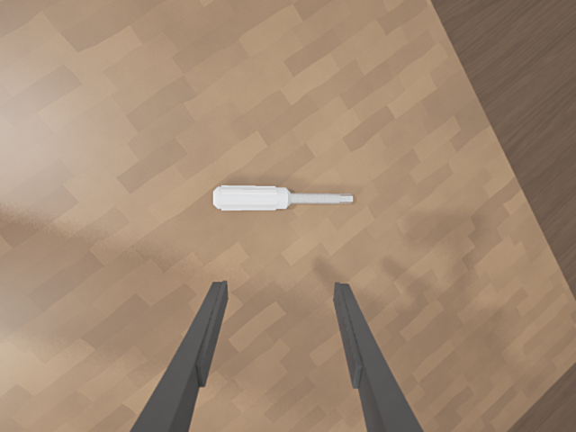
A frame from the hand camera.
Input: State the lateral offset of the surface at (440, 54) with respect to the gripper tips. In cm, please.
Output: About 11.9 centimetres right.
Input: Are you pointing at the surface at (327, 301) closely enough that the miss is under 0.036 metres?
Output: no
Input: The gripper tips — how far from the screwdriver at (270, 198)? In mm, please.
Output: Around 89 millimetres to the screwdriver at (270, 198).
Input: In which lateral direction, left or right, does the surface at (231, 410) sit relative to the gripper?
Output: That's left.
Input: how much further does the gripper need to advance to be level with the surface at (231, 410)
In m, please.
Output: 0.051 metres or so.
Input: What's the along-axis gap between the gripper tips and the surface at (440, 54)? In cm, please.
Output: 16.3 centimetres more.
